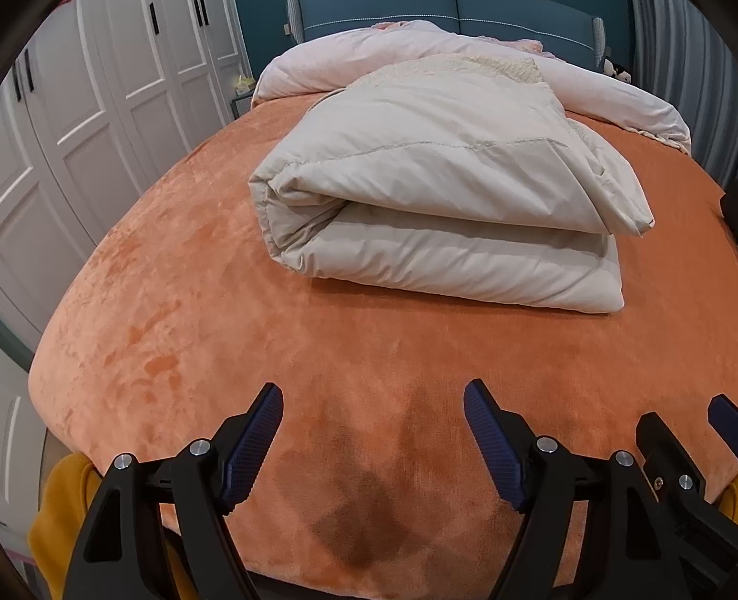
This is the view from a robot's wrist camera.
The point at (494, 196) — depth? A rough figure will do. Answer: Its depth is about 13 centimeters.
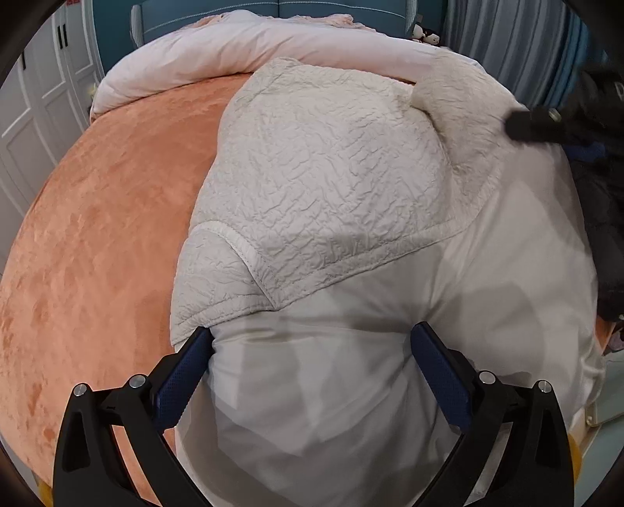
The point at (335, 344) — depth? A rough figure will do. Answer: Its depth is about 10 centimeters.
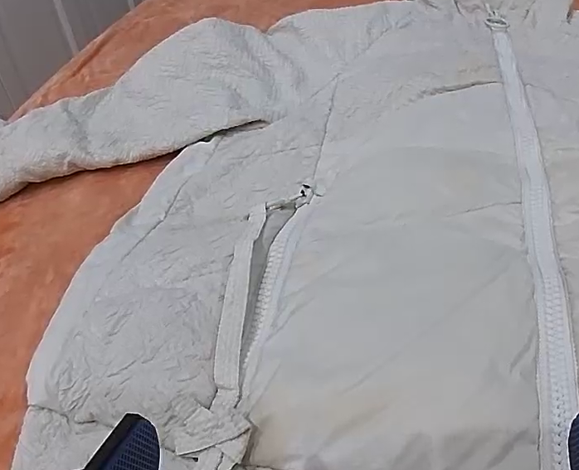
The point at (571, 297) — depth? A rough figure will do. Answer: Its depth is about 22 centimeters.
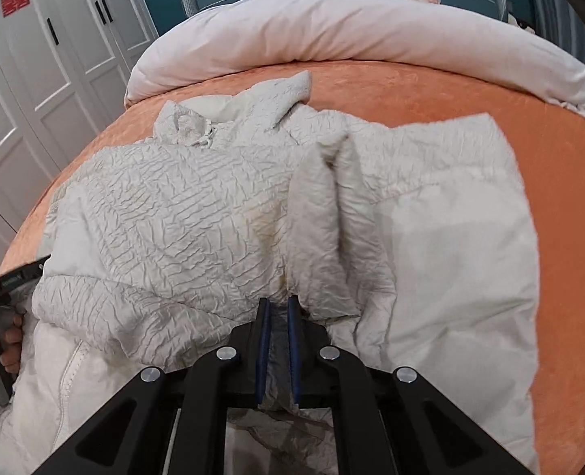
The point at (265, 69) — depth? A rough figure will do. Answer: Its depth is about 51 centimeters.
